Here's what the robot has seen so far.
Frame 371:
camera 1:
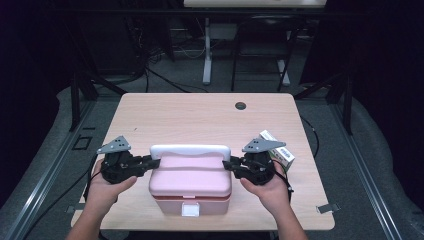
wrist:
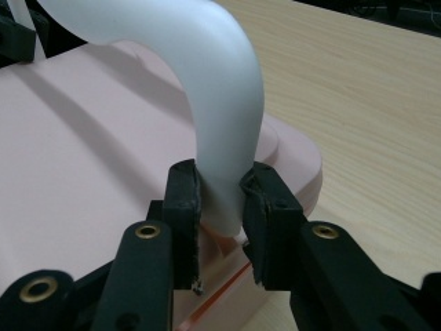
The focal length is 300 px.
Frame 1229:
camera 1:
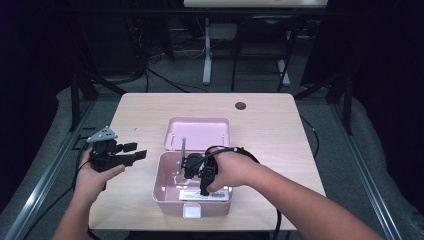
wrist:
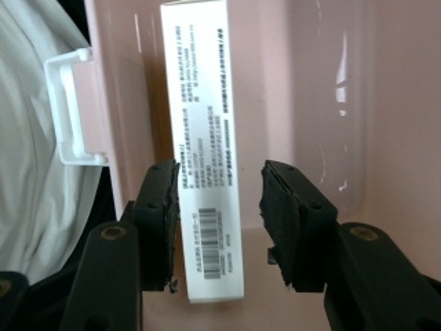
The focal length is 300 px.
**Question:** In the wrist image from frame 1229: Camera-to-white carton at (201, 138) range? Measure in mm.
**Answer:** 134 mm

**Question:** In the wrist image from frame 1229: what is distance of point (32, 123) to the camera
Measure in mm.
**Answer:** 232 mm

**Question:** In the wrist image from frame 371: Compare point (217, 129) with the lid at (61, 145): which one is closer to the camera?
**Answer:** point (217, 129)

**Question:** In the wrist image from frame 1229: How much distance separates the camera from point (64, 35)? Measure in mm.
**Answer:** 250 mm

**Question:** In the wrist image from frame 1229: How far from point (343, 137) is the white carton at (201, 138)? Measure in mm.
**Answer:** 144 mm

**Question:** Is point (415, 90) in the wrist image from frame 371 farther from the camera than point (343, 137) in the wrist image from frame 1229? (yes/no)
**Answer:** yes

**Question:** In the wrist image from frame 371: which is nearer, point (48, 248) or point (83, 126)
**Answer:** point (48, 248)

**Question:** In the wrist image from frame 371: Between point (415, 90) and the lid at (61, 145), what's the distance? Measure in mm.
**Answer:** 414 mm

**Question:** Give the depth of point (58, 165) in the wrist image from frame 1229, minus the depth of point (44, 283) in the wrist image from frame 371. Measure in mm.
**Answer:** 196 mm

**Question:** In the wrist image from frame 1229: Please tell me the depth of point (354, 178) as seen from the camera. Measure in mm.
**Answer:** 243 mm

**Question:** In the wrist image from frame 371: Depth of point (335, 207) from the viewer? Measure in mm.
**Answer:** 301 mm

